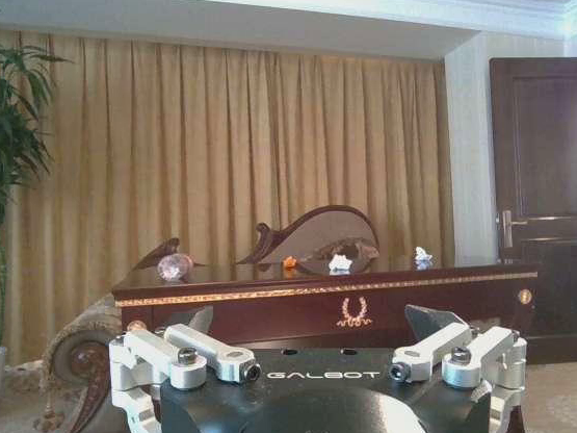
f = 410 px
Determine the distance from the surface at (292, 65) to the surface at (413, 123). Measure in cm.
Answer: That's roughly 117.2cm.
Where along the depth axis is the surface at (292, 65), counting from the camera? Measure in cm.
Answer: About 332.5cm from the camera.
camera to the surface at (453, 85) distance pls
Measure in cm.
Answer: About 309.9cm.
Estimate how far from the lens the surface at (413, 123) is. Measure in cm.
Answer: The camera is 359.8cm from the surface at (413, 123).
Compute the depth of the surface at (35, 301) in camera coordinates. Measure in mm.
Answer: Close to 2750mm.
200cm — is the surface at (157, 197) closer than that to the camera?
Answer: no
